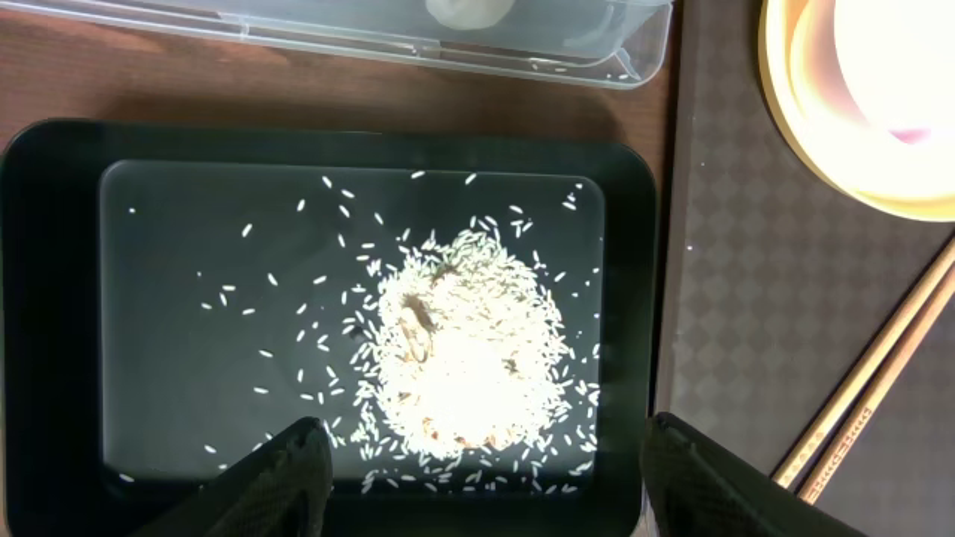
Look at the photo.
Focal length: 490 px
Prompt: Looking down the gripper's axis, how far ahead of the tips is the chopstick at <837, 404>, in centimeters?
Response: 12.9 cm.

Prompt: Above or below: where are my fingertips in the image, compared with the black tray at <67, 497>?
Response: In the image, the fingertips are above the black tray at <67, 497>.

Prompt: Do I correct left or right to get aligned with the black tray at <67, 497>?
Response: It's left for the black tray at <67, 497>.

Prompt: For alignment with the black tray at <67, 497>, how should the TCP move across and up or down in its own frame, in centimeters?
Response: Shift 18.9 cm left and 11.9 cm down.

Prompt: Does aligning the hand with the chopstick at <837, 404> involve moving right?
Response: yes

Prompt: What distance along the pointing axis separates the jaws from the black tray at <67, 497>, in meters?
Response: 0.081 m.

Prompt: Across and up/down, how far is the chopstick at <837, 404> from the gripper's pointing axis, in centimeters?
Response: It's 19.2 cm right and 10.6 cm down in the gripper's frame.

